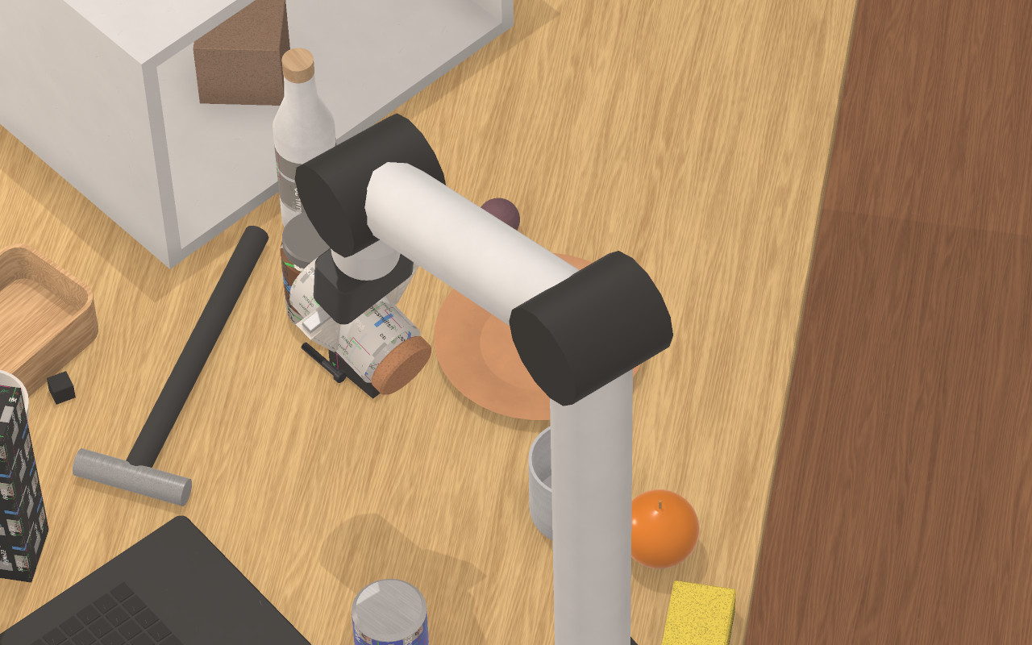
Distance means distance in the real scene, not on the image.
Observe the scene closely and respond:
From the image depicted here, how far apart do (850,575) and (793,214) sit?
762 mm

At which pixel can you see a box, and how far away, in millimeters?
[244,56], 3686 millimeters

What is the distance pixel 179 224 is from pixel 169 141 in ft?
0.362

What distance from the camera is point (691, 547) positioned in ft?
11.055

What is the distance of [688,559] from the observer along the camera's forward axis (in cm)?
340.6

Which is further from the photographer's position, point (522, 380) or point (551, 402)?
point (522, 380)

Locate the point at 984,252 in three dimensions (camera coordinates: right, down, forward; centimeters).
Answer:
(58.4, -8.7, 460.0)

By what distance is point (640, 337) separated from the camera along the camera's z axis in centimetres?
277.9

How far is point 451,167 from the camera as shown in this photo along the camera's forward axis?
145.99 inches

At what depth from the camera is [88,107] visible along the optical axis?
139.89 inches

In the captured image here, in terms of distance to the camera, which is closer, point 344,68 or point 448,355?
point 448,355

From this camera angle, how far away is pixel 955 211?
4642mm

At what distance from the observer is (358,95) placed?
3748 millimetres

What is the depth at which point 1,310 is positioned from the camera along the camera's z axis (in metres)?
3.599

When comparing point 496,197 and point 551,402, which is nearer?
point 551,402

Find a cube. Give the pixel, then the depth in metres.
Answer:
[60,388], 3.516 metres

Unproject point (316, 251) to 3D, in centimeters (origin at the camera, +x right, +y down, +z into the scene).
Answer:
(-18.9, -6.7, 349.6)

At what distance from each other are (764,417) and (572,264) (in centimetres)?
25.5

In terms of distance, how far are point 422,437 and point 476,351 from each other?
0.111 m
